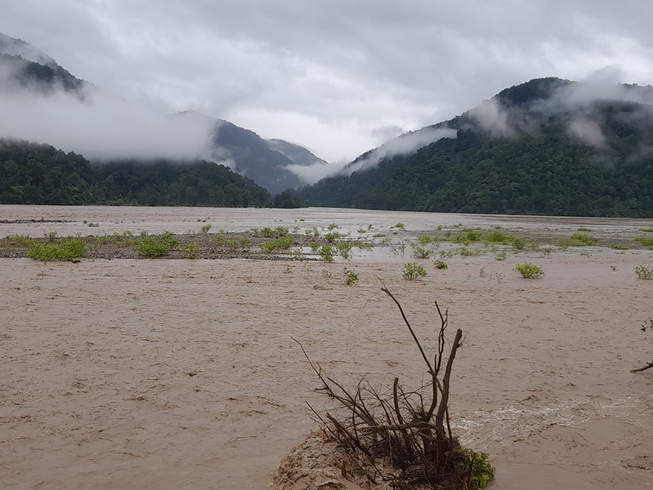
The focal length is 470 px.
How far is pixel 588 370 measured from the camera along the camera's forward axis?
5918 millimetres

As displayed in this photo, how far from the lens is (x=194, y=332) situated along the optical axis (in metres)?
7.30

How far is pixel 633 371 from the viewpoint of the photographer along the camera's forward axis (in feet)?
19.0

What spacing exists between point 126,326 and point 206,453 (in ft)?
14.1

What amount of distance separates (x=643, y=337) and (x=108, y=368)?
7.77 m

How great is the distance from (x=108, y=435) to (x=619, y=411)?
4897 millimetres

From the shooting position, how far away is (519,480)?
3.53 meters

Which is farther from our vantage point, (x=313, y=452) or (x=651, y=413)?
(x=651, y=413)

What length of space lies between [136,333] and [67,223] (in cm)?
3319

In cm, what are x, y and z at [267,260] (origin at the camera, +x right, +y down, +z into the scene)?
(-204, 53, 1638)

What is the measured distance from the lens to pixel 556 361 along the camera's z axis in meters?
6.23

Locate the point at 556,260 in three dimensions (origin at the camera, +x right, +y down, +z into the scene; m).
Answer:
(8.76, 0.61, 17.95)

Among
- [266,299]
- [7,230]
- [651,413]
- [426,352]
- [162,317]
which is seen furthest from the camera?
[7,230]

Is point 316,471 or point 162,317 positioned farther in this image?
point 162,317

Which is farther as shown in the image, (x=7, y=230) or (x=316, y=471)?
(x=7, y=230)

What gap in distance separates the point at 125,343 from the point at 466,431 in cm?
477

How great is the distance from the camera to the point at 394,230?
38.8 meters

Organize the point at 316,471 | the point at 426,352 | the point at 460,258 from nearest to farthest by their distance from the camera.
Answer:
1. the point at 316,471
2. the point at 426,352
3. the point at 460,258

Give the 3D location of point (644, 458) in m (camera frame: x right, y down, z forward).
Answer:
(2.57, 1.73, 3.82)

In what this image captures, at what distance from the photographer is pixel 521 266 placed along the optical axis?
44.0 ft

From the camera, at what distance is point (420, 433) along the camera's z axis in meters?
3.10

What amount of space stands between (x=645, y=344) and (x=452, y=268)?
27.5 feet

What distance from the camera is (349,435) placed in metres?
3.35
